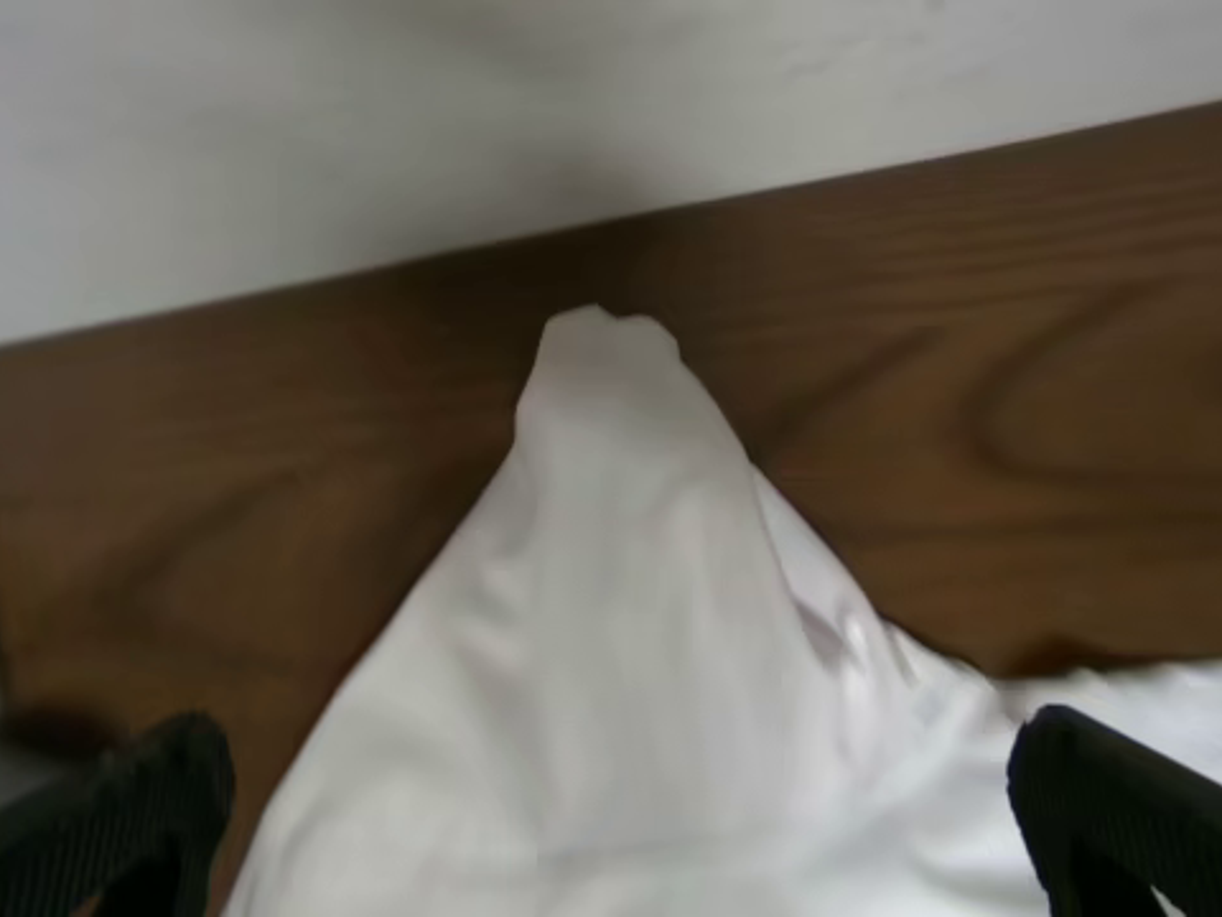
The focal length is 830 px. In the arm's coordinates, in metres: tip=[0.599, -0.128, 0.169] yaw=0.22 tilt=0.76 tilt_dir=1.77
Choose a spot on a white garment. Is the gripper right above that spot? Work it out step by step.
White garment: pixel (637, 734)
Where the gripper would land: (607, 732)
Error right in the picture ≈ 0.009 m
Error up in the picture ≈ -0.001 m
Picture right, in the arm's axes = (cos(yaw), sin(yaw)) = (cos(0.22), sin(0.22)) = (0.976, 0.218)
Picture up, in the arm's axes = (-sin(yaw), cos(yaw)) = (-0.218, 0.976)
Move = error right × picture right + error up × picture up = 0.009 × (0.976, 0.218) + (-0.001) × (-0.218, 0.976) = (0.009, 0.001) m
Target = tip + move = (0.599, -0.128) + (0.009, 0.001) = (0.608, -0.127) m
Length of the move = √(0.009² + 0.001²) = 0.009 m
Lined up (within 0.02 m)? 0.009 < 0.02, so yes
